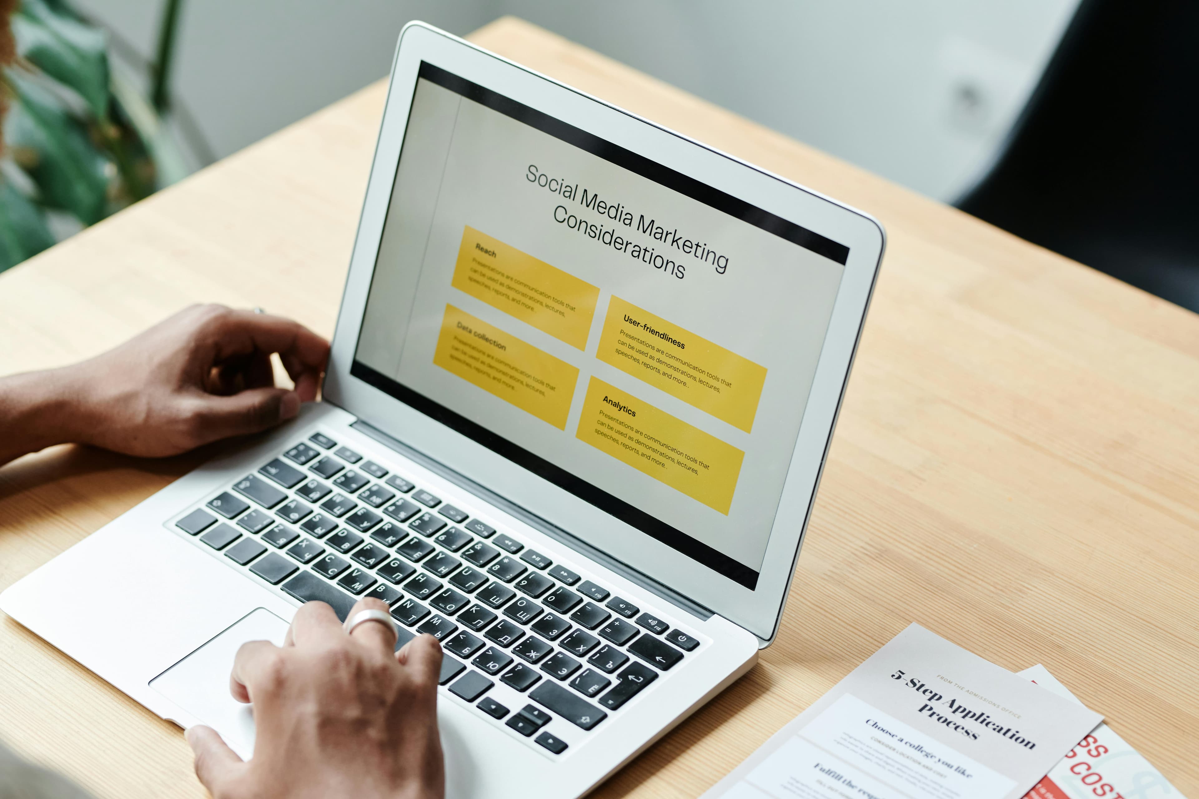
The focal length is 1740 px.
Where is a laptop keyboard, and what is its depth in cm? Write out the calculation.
Pixel: (445, 587)
Edge pixels: (229, 487), (650, 684)
Apparent size = sqrt((650 - 229)^2 + (684 - 487)^2) = 465 px
Real size: about 23.7 cm
Depth = focal length * real size / apparent size = 1740 * 23.7 / 465 = 88.7 cm
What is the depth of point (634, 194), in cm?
88.5
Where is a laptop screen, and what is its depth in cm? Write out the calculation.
Pixel: (599, 319)
Edge pixels: (401, 164), (800, 520)
Apparent size = sqrt((800 - 401)^2 + (520 - 164)^2) = 535 px
Real size: about 27.7 cm
Depth = focal length * real size / apparent size = 1740 * 27.7 / 535 = 90.1 cm
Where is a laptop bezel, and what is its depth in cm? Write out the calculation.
Pixel: (535, 488)
Edge pixels: (391, 75), (799, 550)
Apparent size = sqrt((799 - 391)^2 + (550 - 75)^2) = 626 px
Real size: about 32.1 cm
Depth = focal length * real size / apparent size = 1740 * 32.1 / 626 = 89.2 cm
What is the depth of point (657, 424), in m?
0.889
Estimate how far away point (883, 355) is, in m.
1.111
